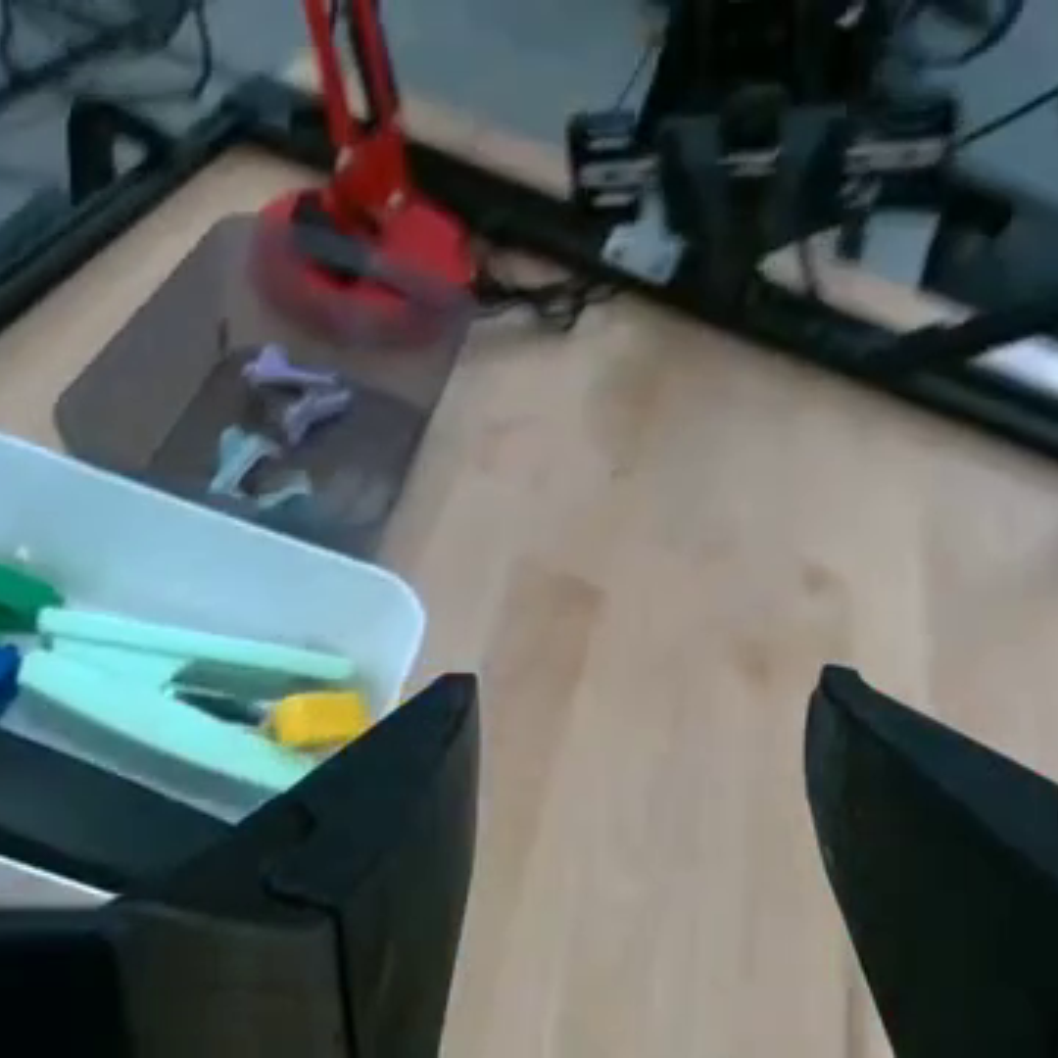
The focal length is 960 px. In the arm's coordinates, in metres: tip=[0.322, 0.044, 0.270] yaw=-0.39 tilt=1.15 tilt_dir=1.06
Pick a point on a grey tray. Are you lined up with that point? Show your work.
Grey tray: at (160, 339)
Going straight down, the gripper lands: below the image
Gap right in the image ≈ -0.145 m
Gap up in the image ≈ 0.320 m
Image right, in the arm's axes = (cos(yaw), sin(yaw)) = (cos(-0.39), sin(-0.39)) = (0.925, -0.380)
Image up, in the arm's axes = (-sin(yaw), cos(yaw)) = (0.380, 0.925)
Move = gap right × image right + gap up × image up = -0.145 × (0.925, -0.380) + 0.320 × (0.380, 0.925) = (-0.013, 0.351) m
Target = tip + move = (0.322, 0.044) + (-0.013, 0.351) = (0.309, 0.395) m
Distance to move = √((-0.013)² + 0.351²) = 0.351 m
Lined up (within 0.02 m)? 0.351 ≥ 0.02, so no
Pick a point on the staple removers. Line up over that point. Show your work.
Staple removers: at (274, 398)
Going straight down, the gripper lands: below the image
Gap right in the image ≈ -0.094 m
Gap up in the image ≈ 0.350 m
Image right, in the arm's axes = (cos(yaw), sin(yaw)) = (cos(-0.39), sin(-0.39)) = (0.925, -0.380)
Image up, in the arm's axes = (-sin(yaw), cos(yaw)) = (0.380, 0.925)
Move = gap right × image right + gap up × image up = -0.094 × (0.925, -0.380) + 0.350 × (0.380, 0.925) = (0.046, 0.359) m
Target = tip + move = (0.322, 0.044) + (0.046, 0.359) = (0.368, 0.403) m
Distance to move = √(0.046² + 0.359²) = 0.362 m
Lined up to begin with (within 0.02 m)? 0.362 ≥ 0.02, so no
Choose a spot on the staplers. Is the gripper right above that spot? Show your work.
Staplers: at (160, 680)
Going straight down, the gripper lands: below the image
Gap right in the image ≈ -0.098 m
Gap up in the image ≈ 0.151 m
Image right, in the arm's axes = (cos(yaw), sin(yaw)) = (cos(-0.39), sin(-0.39)) = (0.925, -0.380)
Image up, in the arm's axes = (-sin(yaw), cos(yaw)) = (0.380, 0.925)
Move = gap right × image right + gap up × image up = -0.098 × (0.925, -0.380) + 0.151 × (0.380, 0.925) = (-0.033, 0.177) m
Target = tip + move = (0.322, 0.044) + (-0.033, 0.177) = (0.289, 0.221) m
Distance to move = √((-0.033)² + 0.177²) = 0.180 m
Lined up (within 0.02 m)? 0.180 ≥ 0.02, so no
